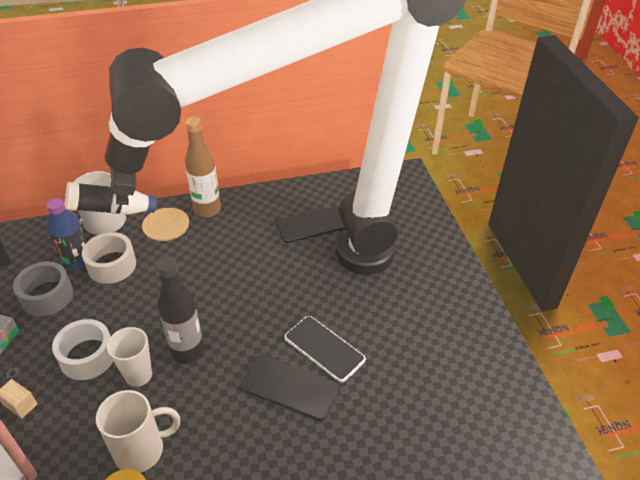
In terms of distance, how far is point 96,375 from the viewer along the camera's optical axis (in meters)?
1.123

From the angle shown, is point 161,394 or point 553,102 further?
point 553,102

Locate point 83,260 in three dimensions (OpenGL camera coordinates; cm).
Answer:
(-47.6, -4.1, -130.0)

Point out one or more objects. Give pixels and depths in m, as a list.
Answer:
- cup [128, 347]: 1.106 m
- block [17, 398]: 1.050 m

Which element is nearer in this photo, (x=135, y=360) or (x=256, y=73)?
(x=256, y=73)

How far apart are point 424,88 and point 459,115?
0.288 m

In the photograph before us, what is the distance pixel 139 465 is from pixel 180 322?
0.744ft

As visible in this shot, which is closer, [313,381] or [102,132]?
[313,381]

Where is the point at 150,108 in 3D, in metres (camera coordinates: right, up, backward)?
(-0.226, 0.175, -0.862)

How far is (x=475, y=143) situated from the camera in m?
3.086

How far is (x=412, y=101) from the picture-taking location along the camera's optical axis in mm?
1049

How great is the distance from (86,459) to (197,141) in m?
0.616

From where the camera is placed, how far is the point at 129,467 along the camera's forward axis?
3.242 ft

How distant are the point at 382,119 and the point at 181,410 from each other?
0.590 m

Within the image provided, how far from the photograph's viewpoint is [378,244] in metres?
1.247

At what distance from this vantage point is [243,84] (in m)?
1.598

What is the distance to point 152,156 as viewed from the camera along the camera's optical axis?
5.516 ft

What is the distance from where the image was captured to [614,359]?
222.7 centimetres
